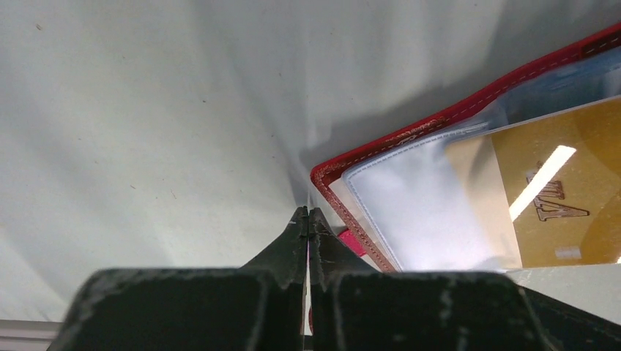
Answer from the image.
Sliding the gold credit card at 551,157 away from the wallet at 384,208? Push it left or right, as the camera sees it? right
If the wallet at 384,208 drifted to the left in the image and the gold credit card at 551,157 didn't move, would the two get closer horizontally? no
